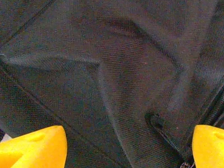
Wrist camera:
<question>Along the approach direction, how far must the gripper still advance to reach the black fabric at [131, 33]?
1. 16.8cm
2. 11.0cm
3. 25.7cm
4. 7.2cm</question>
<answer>4.</answer>
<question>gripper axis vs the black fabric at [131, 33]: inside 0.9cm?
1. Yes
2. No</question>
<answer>2.</answer>
